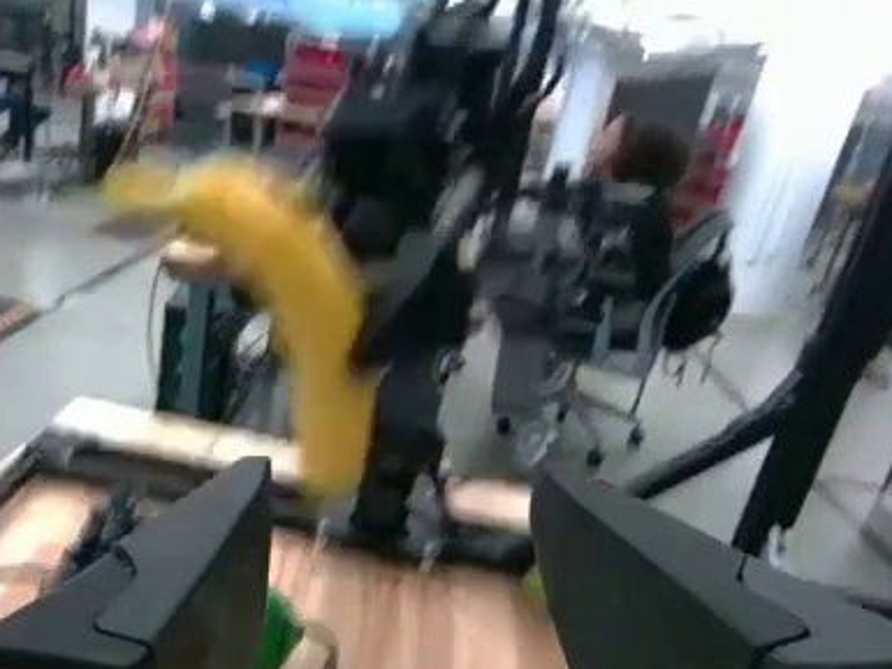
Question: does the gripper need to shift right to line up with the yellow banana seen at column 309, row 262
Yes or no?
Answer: No

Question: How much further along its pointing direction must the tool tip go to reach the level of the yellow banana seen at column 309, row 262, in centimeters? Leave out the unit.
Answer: 21.7

